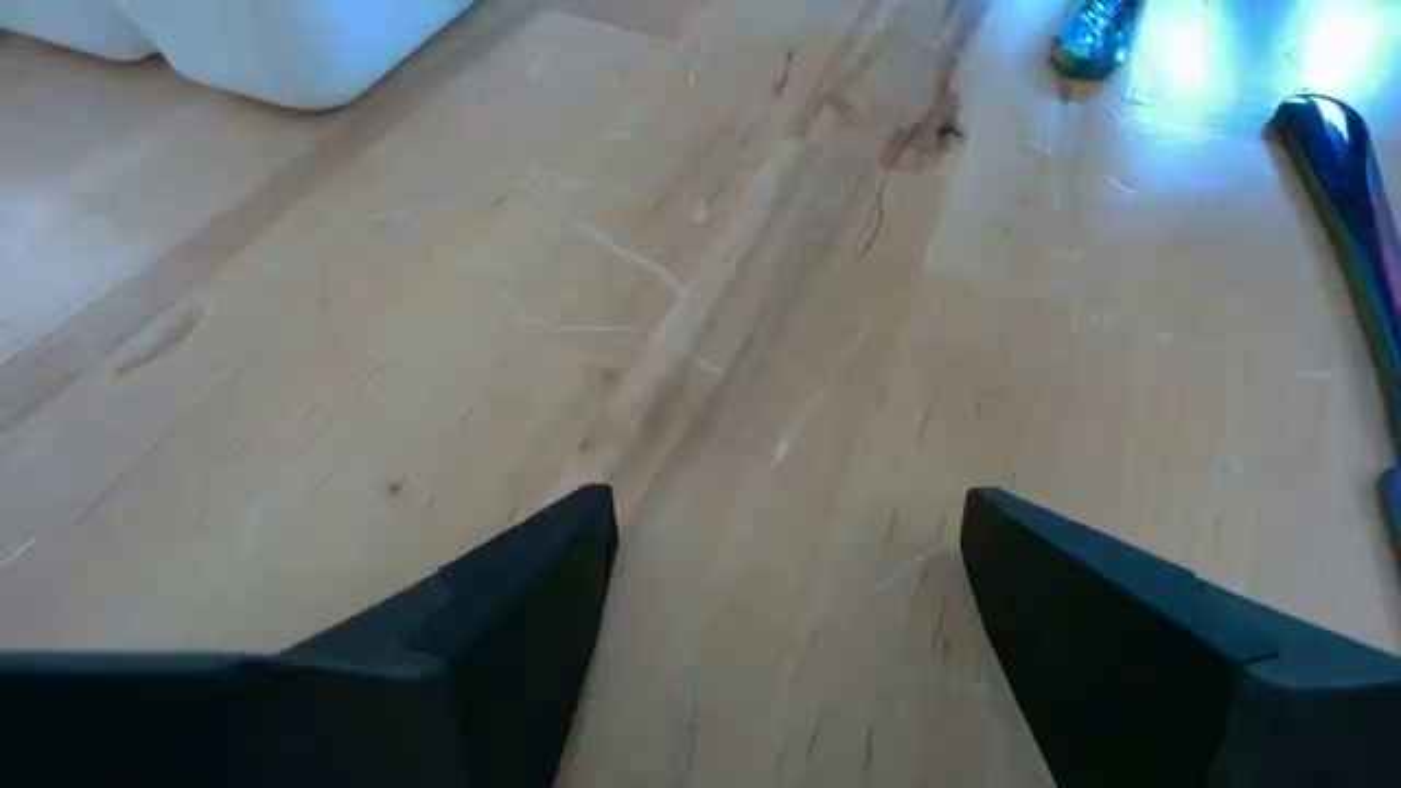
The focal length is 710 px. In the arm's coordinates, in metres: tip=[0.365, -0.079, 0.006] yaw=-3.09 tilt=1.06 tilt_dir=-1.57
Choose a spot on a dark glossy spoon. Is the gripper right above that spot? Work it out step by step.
Dark glossy spoon: pixel (1321, 128)
Going straight down, the gripper lands at: (767, 540)
Error right in the image ≈ 0.150 m
Error up in the image ≈ 0.117 m
Image right, in the arm's axes = (cos(yaw), sin(yaw)) = (cos(-3.09), sin(-3.09)) = (-0.999, -0.052)
Image up, in the arm's axes = (-sin(yaw), cos(yaw)) = (0.052, -0.999)
Move = error right * image right + error up * image up = 0.150 * (-0.999, -0.052) + 0.117 * (0.052, -0.999) = (-0.144, -0.125) m
Goal = tip + move = (0.365, -0.079) + (-0.144, -0.125) = (0.221, -0.204) m
Distance to move = sqrt((-0.144)^2 + (-0.125)^2) = 0.191 m
Lined up (within 0.02 m)? 0.191 >= 0.02, so no
